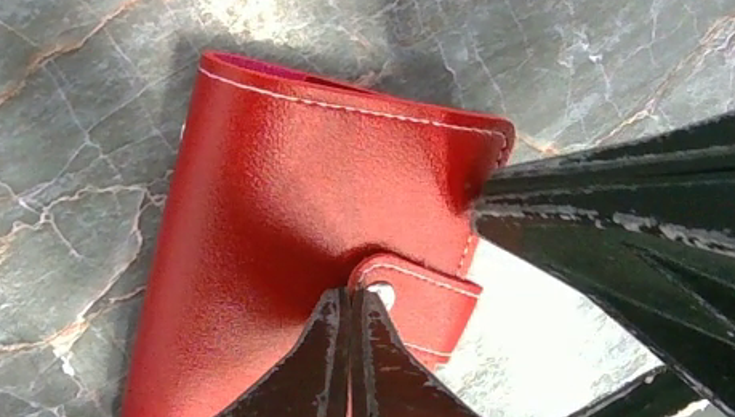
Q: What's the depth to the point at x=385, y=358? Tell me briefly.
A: About 10.4 cm.
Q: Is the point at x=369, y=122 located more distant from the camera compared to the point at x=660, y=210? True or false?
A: true
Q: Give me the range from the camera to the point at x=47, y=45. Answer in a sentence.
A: It's roughly 11.9 cm from the lens.
